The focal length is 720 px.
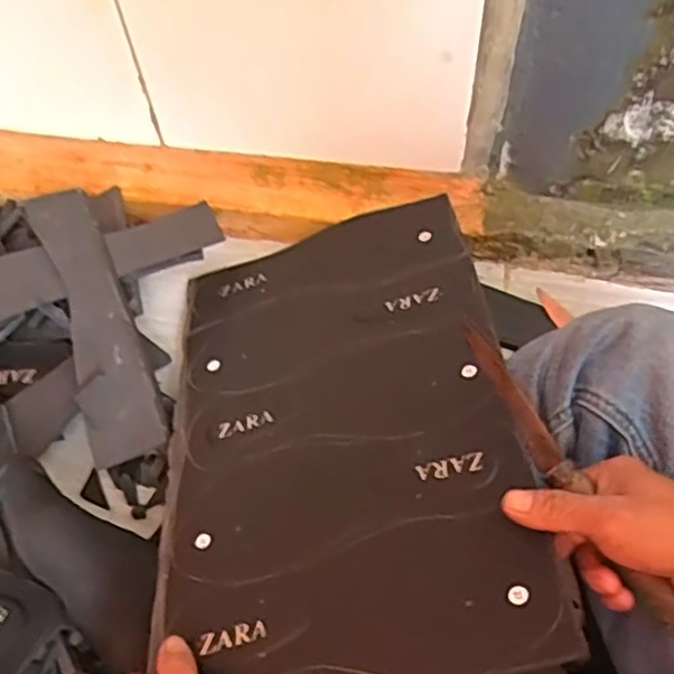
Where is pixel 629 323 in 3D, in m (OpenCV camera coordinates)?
(0.187, -0.008, 0.451)

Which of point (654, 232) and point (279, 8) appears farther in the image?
point (654, 232)

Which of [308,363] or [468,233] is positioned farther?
[468,233]

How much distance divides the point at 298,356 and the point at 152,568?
0.20m

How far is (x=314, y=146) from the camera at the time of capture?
2.344 feet

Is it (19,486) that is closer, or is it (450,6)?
(19,486)

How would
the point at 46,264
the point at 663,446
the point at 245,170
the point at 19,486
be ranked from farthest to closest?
the point at 245,170
the point at 46,264
the point at 19,486
the point at 663,446

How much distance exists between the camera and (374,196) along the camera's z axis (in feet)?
2.41

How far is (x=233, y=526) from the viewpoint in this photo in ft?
1.61

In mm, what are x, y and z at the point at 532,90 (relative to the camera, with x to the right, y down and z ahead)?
(169, -210, 636)

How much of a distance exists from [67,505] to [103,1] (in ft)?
1.37

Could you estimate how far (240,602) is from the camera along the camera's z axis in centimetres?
44.7

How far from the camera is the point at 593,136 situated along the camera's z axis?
0.66 meters

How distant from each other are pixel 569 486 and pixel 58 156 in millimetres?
622

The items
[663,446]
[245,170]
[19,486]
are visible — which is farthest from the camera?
[245,170]

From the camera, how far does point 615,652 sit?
17.17 inches

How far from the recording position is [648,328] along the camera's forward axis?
44.5 cm

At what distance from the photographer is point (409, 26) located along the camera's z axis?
59.9 centimetres

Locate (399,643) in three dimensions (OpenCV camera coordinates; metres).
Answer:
(0.036, 0.175, 0.391)

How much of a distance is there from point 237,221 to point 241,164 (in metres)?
0.06

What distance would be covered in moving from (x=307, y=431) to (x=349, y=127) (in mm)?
313

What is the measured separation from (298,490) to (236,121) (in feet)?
1.26

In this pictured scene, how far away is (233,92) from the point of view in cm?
68.5
